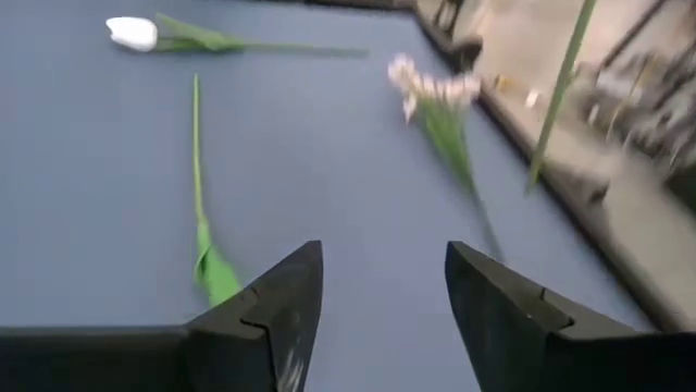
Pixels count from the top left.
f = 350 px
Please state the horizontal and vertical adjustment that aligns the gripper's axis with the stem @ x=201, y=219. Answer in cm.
Left: 13.4 cm; down: 6.1 cm
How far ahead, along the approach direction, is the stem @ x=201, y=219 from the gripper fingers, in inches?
6.5 in
